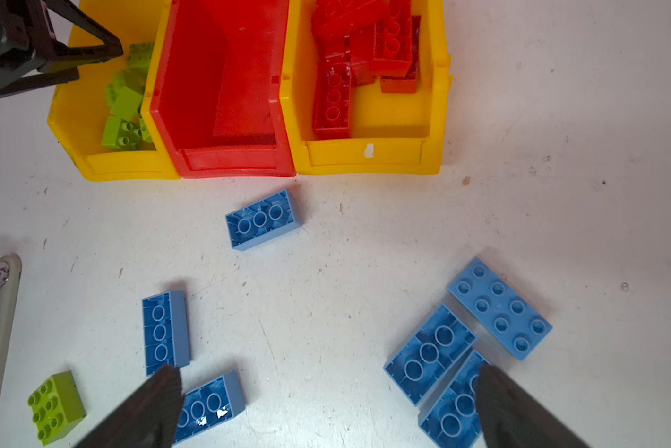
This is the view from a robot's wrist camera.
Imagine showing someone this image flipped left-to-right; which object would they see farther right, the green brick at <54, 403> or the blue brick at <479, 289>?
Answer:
The green brick.
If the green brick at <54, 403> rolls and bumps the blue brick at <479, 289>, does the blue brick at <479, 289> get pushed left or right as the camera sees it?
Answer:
Right.
